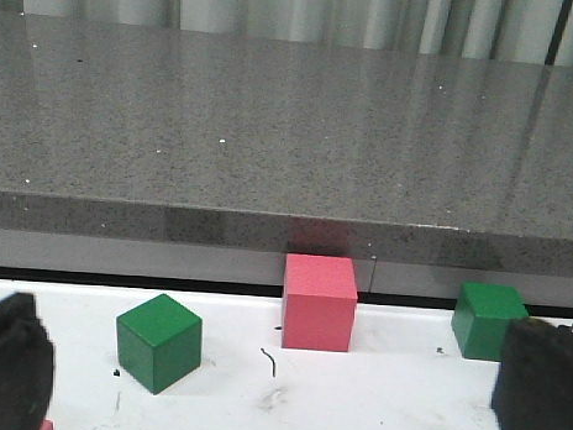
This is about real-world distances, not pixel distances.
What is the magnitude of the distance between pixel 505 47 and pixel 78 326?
92.0 centimetres

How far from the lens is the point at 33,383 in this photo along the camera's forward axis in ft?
0.286

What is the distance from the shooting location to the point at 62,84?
0.767 meters

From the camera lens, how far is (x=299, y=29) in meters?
1.061

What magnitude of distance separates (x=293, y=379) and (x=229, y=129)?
0.315 meters

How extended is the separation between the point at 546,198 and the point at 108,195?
425 mm

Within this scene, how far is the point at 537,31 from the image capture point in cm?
107.1

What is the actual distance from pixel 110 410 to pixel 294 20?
787 mm

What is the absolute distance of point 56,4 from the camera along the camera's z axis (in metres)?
1.056

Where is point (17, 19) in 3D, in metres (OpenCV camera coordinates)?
(-0.448, -0.326, 1.017)

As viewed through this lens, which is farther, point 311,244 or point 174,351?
point 311,244

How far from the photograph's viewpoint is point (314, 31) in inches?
42.46

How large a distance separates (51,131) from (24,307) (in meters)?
0.605

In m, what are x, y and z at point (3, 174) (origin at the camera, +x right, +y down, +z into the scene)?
(-0.256, -0.036, 0.552)

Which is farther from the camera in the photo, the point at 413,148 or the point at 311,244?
the point at 413,148

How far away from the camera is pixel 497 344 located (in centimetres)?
52.0

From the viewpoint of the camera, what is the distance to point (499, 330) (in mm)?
512

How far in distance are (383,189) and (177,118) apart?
0.265 m

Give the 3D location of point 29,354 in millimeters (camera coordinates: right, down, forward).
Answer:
(-35, 19, 84)

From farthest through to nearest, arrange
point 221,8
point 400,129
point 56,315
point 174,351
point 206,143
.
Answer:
point 221,8 → point 400,129 → point 206,143 → point 56,315 → point 174,351

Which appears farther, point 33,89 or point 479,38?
point 479,38

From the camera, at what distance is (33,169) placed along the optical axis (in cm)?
56.6

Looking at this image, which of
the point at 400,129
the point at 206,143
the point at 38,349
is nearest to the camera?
the point at 38,349
